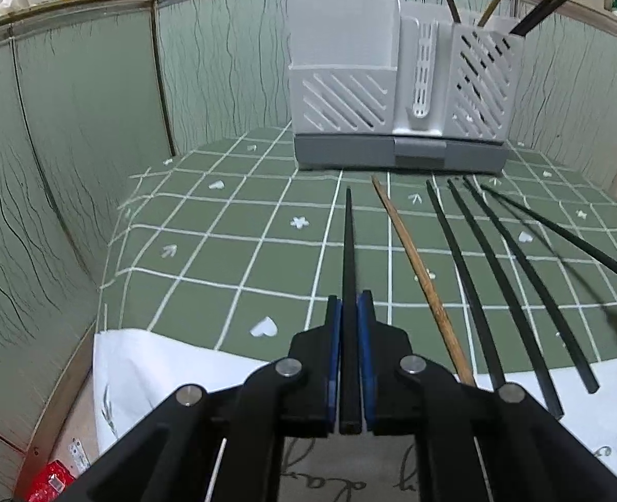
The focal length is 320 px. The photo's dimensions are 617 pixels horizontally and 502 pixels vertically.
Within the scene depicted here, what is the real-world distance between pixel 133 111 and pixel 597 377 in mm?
951

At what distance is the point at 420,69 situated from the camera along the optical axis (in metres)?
0.254

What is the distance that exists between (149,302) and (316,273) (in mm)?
119

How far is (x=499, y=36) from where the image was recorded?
8.34 inches

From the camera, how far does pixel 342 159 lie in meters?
0.312

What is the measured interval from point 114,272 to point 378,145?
27.9 cm

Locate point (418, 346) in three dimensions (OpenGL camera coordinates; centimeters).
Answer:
(6.0, -5.5, -16.5)

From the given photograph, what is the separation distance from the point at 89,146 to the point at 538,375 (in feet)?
2.667

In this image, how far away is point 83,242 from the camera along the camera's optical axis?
59.2 centimetres

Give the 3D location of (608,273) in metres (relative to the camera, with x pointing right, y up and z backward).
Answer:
(0.255, -0.026, -0.181)

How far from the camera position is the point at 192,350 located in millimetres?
171

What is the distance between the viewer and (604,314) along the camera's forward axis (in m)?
0.154

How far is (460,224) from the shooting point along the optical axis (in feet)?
0.798

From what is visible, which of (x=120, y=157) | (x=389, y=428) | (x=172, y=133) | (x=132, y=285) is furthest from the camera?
(x=172, y=133)

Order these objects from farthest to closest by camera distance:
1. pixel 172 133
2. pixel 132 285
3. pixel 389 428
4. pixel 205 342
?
1. pixel 172 133
2. pixel 132 285
3. pixel 205 342
4. pixel 389 428

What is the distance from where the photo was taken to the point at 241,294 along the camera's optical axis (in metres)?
0.204

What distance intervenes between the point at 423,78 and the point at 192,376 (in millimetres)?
310

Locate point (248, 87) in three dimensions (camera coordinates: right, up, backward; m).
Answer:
(-0.159, 0.403, -0.708)

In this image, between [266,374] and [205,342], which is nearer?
[266,374]

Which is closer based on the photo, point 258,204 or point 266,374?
point 266,374

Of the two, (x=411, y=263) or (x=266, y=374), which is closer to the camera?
(x=266, y=374)

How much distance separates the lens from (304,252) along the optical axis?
23.1 cm

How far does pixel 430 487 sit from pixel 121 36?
2.924 feet
